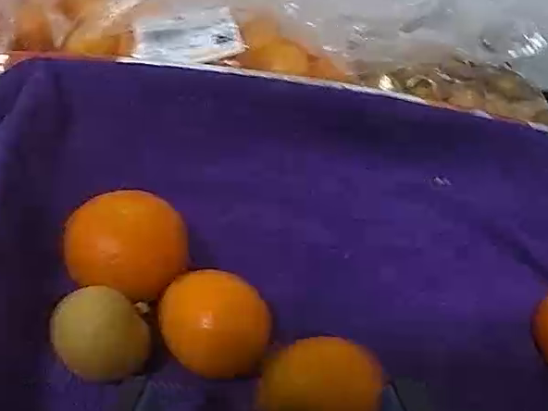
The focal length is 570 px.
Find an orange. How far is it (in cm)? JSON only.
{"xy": [127, 236], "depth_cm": 16.8}
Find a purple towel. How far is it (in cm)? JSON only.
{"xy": [415, 232], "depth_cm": 24.8}
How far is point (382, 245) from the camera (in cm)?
23.5
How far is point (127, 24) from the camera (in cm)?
29.3
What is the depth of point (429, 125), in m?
0.28
